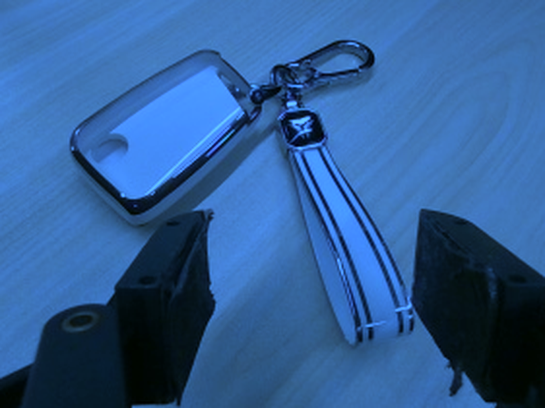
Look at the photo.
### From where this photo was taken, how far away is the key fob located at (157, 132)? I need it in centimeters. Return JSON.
{"result_cm": 14.3}

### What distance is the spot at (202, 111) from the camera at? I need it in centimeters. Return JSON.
{"result_cm": 14.9}

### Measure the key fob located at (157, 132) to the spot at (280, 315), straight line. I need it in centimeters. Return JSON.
{"result_cm": 7.3}

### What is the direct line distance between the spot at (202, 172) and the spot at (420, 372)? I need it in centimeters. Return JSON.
{"result_cm": 9.4}

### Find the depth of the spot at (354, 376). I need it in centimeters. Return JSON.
{"result_cm": 12.4}

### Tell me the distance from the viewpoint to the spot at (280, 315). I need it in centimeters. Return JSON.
{"result_cm": 13.1}

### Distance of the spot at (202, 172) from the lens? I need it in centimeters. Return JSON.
{"result_cm": 14.3}

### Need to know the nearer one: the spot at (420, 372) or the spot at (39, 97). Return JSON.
{"result": "spot at (420, 372)"}

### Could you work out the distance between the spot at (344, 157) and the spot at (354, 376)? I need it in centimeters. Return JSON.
{"result_cm": 7.9}

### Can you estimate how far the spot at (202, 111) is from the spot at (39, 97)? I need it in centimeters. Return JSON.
{"result_cm": 6.6}

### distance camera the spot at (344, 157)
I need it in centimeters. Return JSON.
{"result_cm": 16.1}

